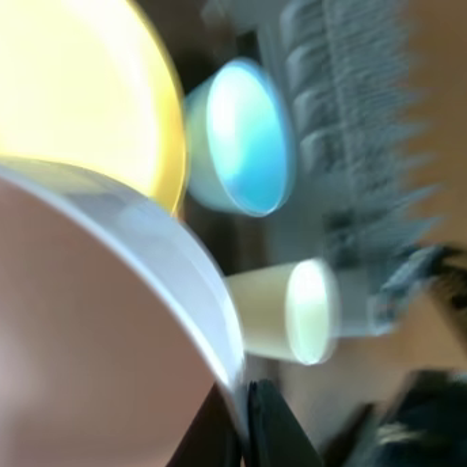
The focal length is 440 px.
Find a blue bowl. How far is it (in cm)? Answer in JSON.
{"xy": [239, 135], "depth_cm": 39.1}
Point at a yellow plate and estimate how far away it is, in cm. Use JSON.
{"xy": [31, 79], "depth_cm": 24.6}
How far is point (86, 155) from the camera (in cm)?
27.1
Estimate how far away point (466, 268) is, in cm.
31.3
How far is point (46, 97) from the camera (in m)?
0.25
